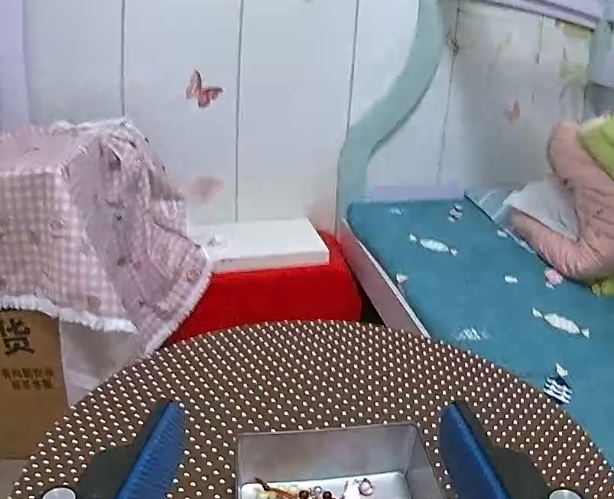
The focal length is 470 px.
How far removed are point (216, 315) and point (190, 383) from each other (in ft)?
3.23

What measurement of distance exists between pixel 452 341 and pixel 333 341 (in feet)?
1.84

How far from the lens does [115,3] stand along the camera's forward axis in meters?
1.28

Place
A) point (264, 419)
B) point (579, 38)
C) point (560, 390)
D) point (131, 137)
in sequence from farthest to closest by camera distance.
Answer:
point (579, 38)
point (131, 137)
point (560, 390)
point (264, 419)

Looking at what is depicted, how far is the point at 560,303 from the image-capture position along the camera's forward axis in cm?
117.0

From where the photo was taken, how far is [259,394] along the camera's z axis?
46.3 centimetres

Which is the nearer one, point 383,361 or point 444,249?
point 383,361

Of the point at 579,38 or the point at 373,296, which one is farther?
the point at 579,38

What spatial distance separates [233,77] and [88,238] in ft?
2.80

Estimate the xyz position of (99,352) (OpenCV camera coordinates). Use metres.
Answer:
(-0.477, 0.230, 0.987)

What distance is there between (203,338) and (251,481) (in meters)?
0.23

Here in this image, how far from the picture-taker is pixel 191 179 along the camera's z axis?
159.9cm

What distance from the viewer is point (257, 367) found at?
1.646 ft

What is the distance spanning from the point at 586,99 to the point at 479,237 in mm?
937

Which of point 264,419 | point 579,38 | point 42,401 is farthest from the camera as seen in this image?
point 579,38

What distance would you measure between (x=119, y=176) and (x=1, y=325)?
19.46 inches

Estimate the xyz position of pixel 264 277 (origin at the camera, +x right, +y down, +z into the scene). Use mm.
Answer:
(-129, 86, 1435)

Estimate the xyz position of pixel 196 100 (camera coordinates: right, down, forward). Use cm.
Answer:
(-36.9, -50.3, 149.1)

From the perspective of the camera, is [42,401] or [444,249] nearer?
[42,401]

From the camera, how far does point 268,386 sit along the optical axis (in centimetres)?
47.6

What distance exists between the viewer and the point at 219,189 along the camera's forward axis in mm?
1640

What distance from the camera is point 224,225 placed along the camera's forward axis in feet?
5.50

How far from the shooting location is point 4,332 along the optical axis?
929 millimetres
